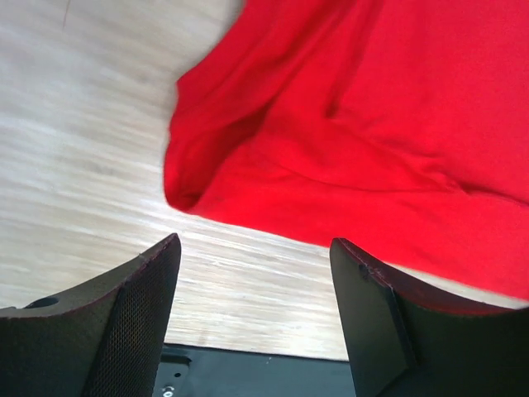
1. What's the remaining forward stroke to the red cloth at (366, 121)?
12.6 centimetres
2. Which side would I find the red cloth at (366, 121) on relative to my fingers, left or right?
right
